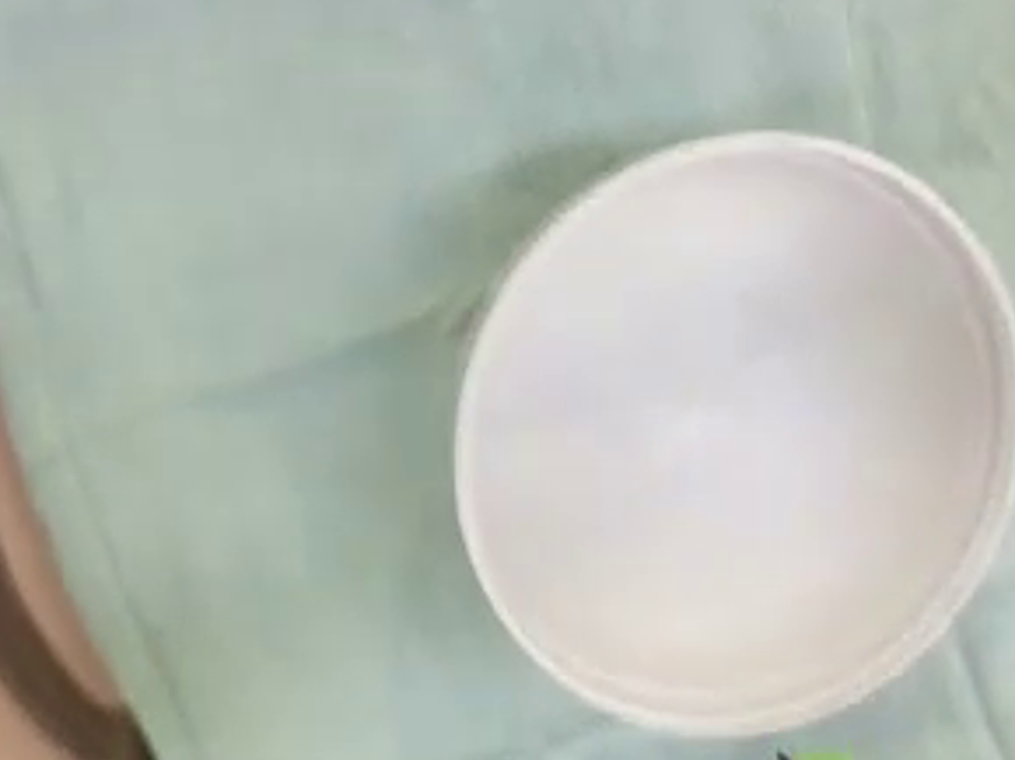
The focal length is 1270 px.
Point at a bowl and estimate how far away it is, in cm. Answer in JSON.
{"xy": [743, 436], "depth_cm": 28.0}
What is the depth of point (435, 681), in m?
0.281
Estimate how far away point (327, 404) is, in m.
0.259
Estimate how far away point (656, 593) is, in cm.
26.7
